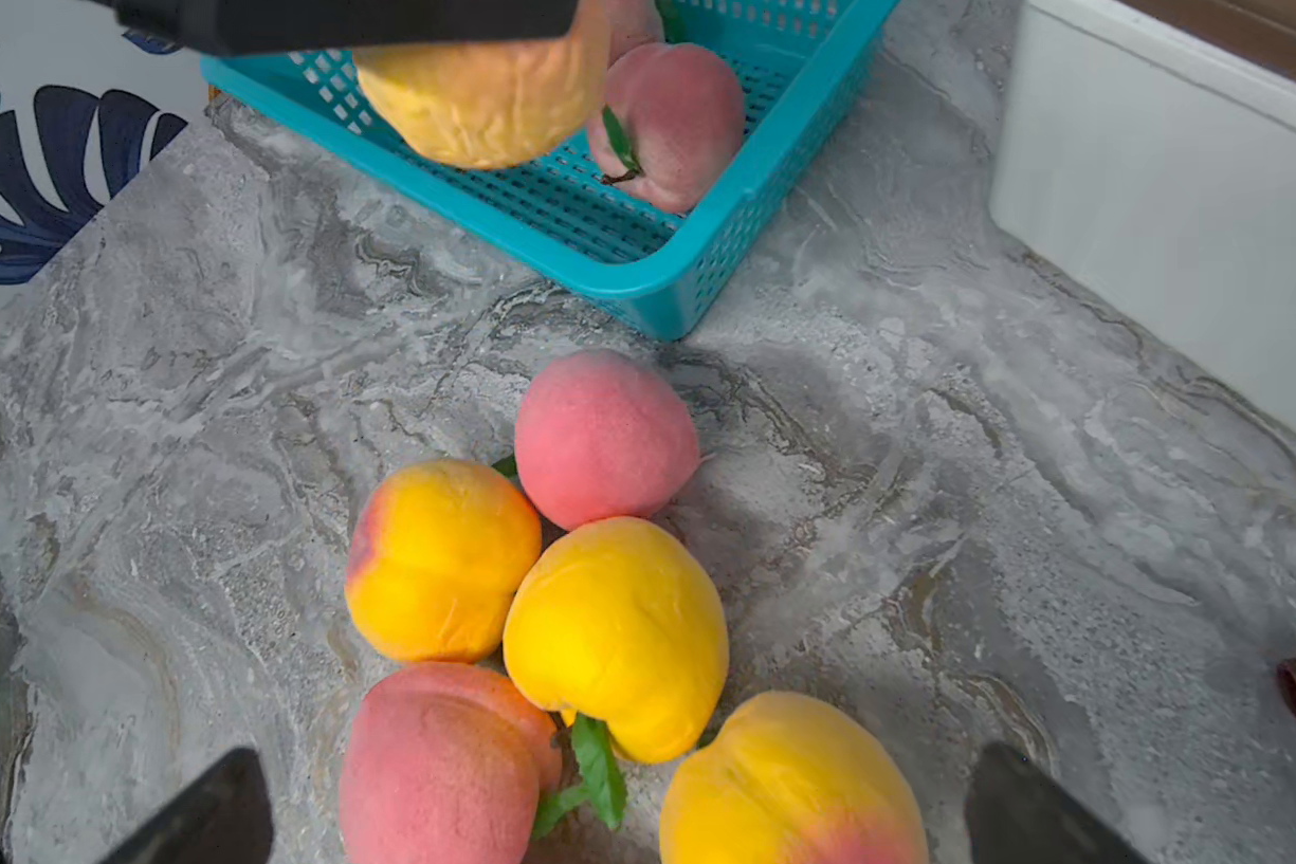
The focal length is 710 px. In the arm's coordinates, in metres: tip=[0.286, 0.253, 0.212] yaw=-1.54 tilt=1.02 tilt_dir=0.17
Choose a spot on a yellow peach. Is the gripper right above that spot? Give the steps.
Yellow peach: at (795, 851)
Spot straight below the gripper: (733, 816)
Offset right in the picture: about 0.017 m
Offset up in the picture: about -0.008 m
Picture right, in the arm's axes = (cos(yaw), sin(yaw)) = (cos(-1.54), sin(-1.54)) = (0.031, -1.000)
Picture up, in the arm's axes = (-sin(yaw), cos(yaw)) = (1.000, 0.031)
Move = offset right * picture right + offset up * picture up = 0.017 * (0.031, -1.000) + (-0.008) * (1.000, 0.031) = (-0.007, -0.017) m
Goal = tip + move = (0.286, 0.253) + (-0.007, -0.017) = (0.279, 0.236) m
Length of the move = sqrt((-0.007)^2 + (-0.017)^2) = 0.018 m
Lined up (within 0.02 m)? 0.018 < 0.02, so yes
